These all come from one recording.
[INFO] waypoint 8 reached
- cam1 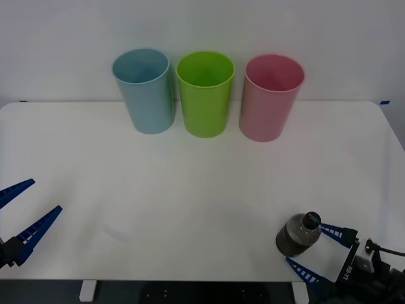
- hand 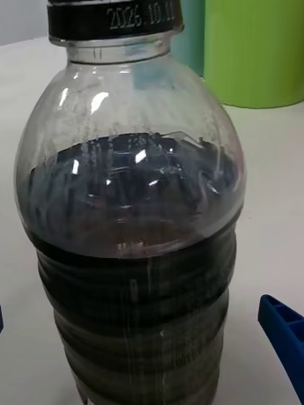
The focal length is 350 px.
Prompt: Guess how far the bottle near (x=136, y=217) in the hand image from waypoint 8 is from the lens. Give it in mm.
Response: around 80 mm

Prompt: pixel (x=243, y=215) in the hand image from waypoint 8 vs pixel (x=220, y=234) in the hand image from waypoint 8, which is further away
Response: pixel (x=243, y=215) in the hand image from waypoint 8

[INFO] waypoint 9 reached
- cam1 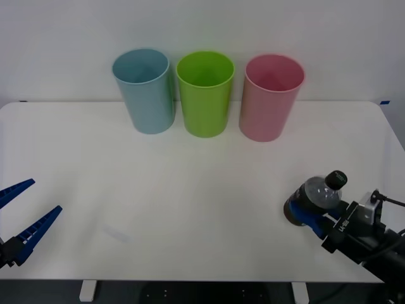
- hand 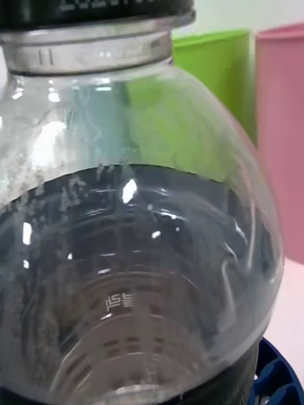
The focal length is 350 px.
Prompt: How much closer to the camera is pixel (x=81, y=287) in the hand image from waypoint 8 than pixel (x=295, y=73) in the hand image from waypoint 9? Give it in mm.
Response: 204 mm

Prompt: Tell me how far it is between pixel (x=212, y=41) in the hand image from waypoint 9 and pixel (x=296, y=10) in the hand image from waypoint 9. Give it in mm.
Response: around 157 mm

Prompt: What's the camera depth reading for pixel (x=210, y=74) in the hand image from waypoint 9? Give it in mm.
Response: around 396 mm

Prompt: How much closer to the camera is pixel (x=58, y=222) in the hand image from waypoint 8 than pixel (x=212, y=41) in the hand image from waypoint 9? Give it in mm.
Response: 293 mm

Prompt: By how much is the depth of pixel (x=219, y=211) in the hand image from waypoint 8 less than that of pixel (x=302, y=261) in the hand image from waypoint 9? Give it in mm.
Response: 278 mm

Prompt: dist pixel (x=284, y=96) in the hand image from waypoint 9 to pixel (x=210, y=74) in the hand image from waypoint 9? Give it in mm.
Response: around 112 mm

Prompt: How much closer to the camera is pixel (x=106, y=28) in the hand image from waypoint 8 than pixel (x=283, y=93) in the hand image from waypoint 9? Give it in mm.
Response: 233 mm

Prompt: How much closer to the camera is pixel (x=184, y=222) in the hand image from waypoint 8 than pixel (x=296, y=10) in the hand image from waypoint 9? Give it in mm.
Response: 367 mm

